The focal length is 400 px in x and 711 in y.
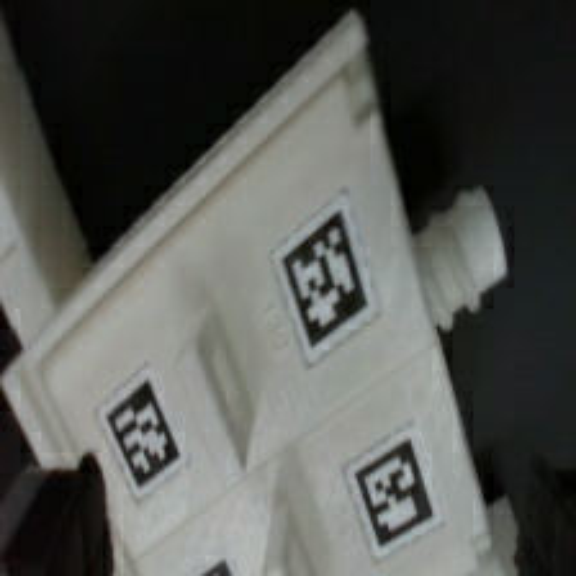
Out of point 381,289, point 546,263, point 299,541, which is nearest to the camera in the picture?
point 381,289

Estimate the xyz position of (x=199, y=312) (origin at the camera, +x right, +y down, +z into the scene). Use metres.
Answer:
(-0.030, 0.005, 0.132)

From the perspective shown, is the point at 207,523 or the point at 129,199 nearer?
the point at 207,523

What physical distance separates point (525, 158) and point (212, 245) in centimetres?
12.8

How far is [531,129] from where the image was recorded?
16.3cm

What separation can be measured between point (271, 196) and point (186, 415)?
55 millimetres

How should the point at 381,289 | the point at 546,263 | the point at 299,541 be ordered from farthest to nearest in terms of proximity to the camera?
the point at 546,263
the point at 299,541
the point at 381,289

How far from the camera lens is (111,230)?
0.629 feet

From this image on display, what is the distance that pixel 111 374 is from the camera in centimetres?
14.2

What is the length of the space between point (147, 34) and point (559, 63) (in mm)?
164

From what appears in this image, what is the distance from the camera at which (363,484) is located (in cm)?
13.9

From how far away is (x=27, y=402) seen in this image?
5.67 inches

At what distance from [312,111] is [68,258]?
129mm

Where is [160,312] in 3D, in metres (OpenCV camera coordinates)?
(-0.043, 0.005, 0.134)

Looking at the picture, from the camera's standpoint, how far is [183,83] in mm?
173

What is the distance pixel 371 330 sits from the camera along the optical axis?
0.126m

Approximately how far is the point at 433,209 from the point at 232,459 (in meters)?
0.105

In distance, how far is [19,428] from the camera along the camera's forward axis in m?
0.225

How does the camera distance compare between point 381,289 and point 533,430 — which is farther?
point 533,430

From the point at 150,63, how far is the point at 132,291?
6.8 cm

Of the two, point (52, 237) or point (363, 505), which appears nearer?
point (363, 505)

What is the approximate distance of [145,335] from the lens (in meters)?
0.137

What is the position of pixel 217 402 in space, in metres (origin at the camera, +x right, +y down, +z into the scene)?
(-0.022, 0.020, 0.118)
